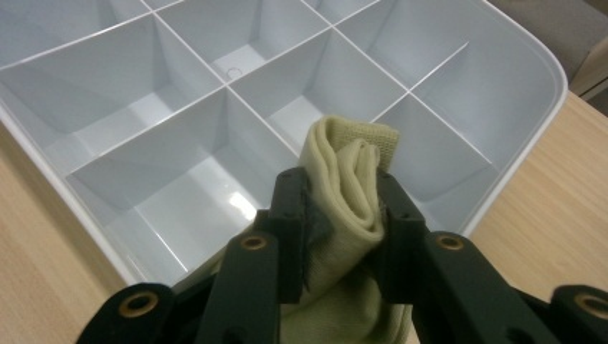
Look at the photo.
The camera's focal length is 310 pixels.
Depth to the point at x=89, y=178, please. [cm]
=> ~13.0 centimetres
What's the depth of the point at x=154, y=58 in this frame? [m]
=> ~0.187 metres
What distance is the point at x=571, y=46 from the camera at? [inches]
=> ~61.2 inches
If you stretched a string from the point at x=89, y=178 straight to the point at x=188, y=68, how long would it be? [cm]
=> ~7.9 centimetres
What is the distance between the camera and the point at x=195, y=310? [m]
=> ~0.063 metres
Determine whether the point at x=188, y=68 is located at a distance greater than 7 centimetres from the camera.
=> yep
